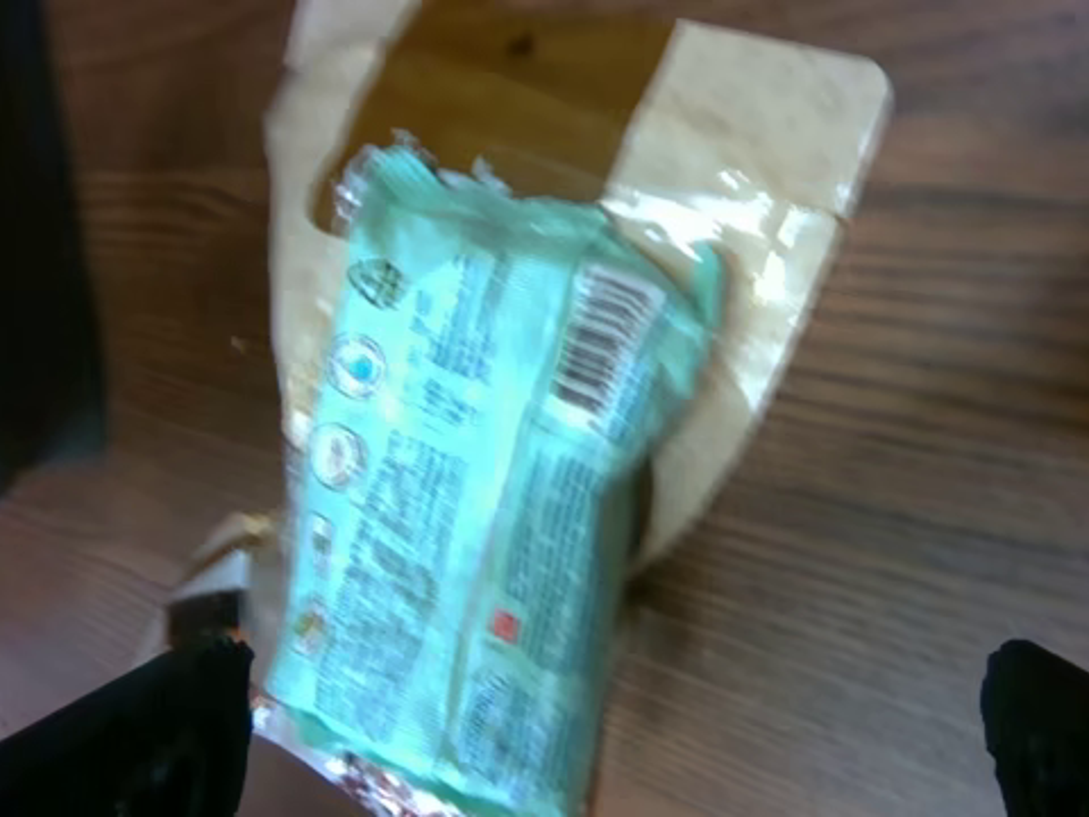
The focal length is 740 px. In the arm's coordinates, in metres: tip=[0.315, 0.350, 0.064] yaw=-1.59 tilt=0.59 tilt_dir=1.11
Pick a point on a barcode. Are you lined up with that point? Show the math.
Barcode: pixel (618, 298)
Spot straight below the gripper: (809, 515)
Offset right in the picture ≈ -0.027 m
Offset up in the picture ≈ 0.046 m
Picture right, in the arm's axes = (cos(yaw), sin(yaw)) = (cos(-1.59), sin(-1.59)) = (-0.019, -1.000)
Picture up, in the arm's axes = (-sin(yaw), cos(yaw)) = (1.000, -0.019)
Move = offset right × picture right + offset up × picture up = -0.027 × (-0.019, -1.000) + 0.046 × (1.000, -0.019) = (0.047, 0.026) m
Goal = tip + move = (0.315, 0.350) + (0.047, 0.026) = (0.362, 0.376) m
Length of the move = √(0.047² + 0.026²) = 0.054 m
Lined up (within 0.02 m)? 0.054 ≥ 0.02, so no
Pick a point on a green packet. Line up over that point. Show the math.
Green packet: pixel (520, 343)
Spot straight below the gripper: (809, 515)
Offset right in the picture ≈ -0.044 m
Offset up in the picture ≈ 0.038 m
Picture right, in the arm's axes = (cos(yaw), sin(yaw)) = (cos(-1.59), sin(-1.59)) = (-0.019, -1.000)
Picture up, in the arm's axes = (-sin(yaw), cos(yaw)) = (1.000, -0.019)
Move = offset right × picture right + offset up × picture up = -0.044 × (-0.019, -1.000) + 0.038 × (1.000, -0.019) = (0.039, 0.043) m
Goal = tip + move = (0.315, 0.350) + (0.039, 0.043) = (0.354, 0.393) m
Length of the move = √(0.039² + 0.043²) = 0.058 m
Lined up already (within 0.02 m)? 0.058 ≥ 0.02, so no
